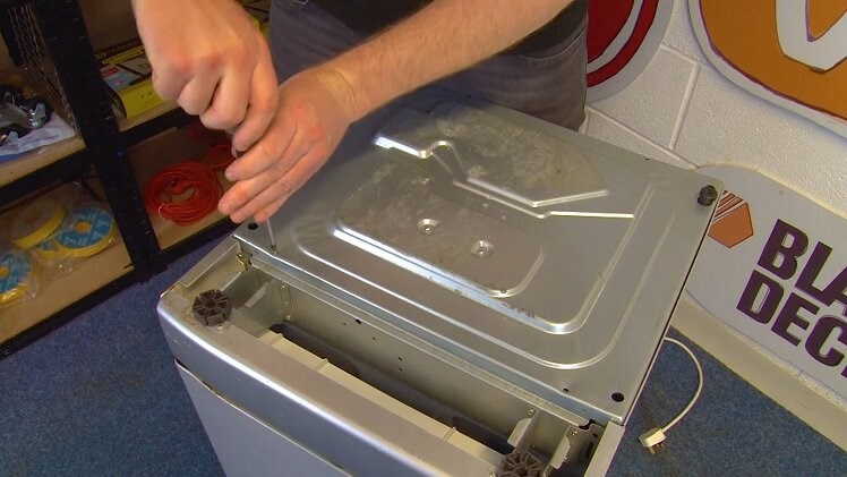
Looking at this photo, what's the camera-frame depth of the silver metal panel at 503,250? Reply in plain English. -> The camera sees the silver metal panel at 503,250 at a depth of 4.5 feet.
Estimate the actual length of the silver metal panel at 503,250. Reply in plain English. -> At full length, the silver metal panel at 503,250 measures close to 1.9 feet.
